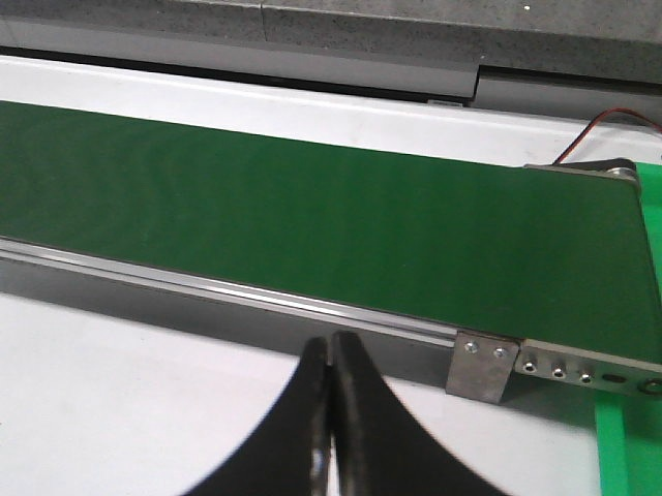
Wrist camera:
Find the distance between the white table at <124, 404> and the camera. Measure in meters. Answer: Somewhere near 0.327 m.
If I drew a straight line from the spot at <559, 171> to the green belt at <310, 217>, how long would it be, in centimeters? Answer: Straight line: 18.2 cm.
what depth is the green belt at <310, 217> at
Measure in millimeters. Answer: The camera is 343 mm from the green belt at <310, 217>.
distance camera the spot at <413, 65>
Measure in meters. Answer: Somewhere near 0.532 m.
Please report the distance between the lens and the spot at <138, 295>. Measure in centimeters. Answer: The depth is 38.3 cm.
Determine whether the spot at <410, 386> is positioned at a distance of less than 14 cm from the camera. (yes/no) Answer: No.
